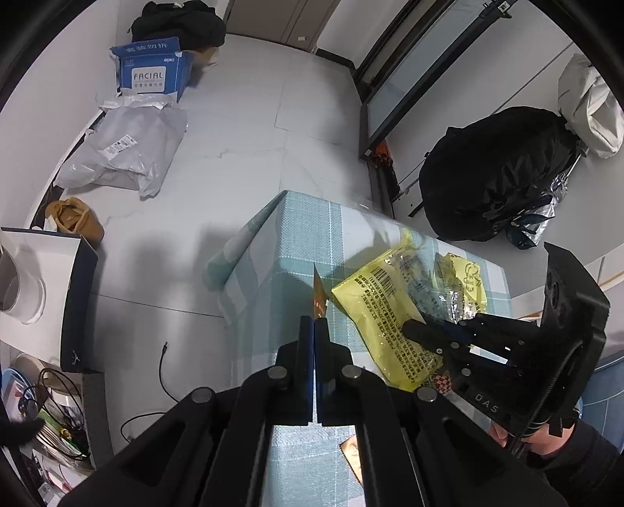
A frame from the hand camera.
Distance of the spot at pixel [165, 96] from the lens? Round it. 59 cm
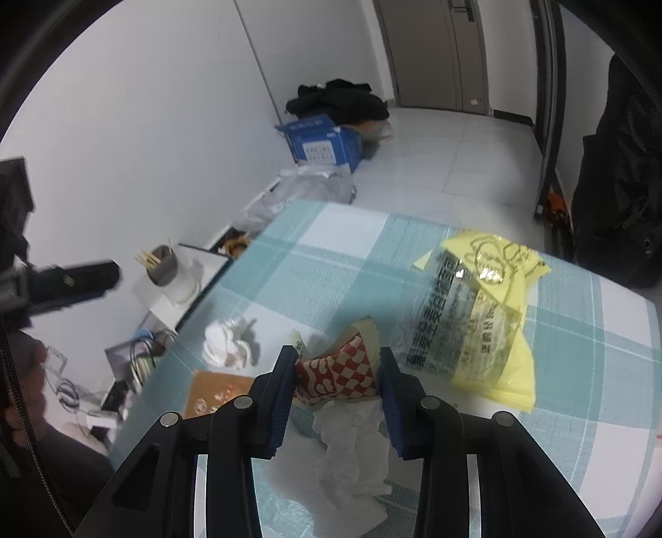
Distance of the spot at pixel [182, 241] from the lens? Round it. 80 cm
